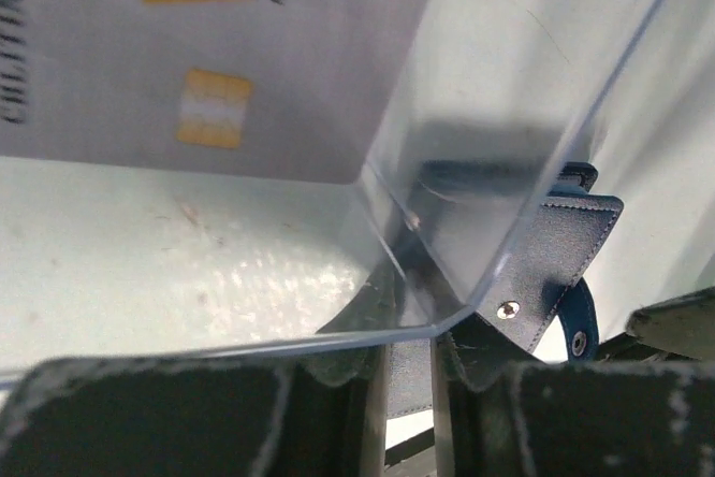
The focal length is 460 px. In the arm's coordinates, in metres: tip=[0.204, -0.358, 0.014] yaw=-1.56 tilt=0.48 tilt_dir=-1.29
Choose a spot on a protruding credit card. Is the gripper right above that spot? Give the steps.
Protruding credit card: pixel (185, 66)
Spot straight below the gripper: (402, 262)
Gap right in the picture ≈ -0.043 m
Gap up in the picture ≈ 0.078 m
Picture right, in the arm's axes = (cos(yaw), sin(yaw)) = (cos(-1.56), sin(-1.56)) = (0.011, -1.000)
Picture up, in the arm's axes = (-sin(yaw), cos(yaw)) = (1.000, 0.011)
Move = gap right × picture right + gap up × picture up = -0.043 × (0.011, -1.000) + 0.078 × (1.000, 0.011) = (0.078, 0.044) m
New position = tip + move = (0.204, -0.358) + (0.078, 0.044) = (0.282, -0.314) m
Distance to move = √(0.078² + 0.044²) = 0.090 m
Lined up (within 0.02 m)? 0.090 ≥ 0.02, so no
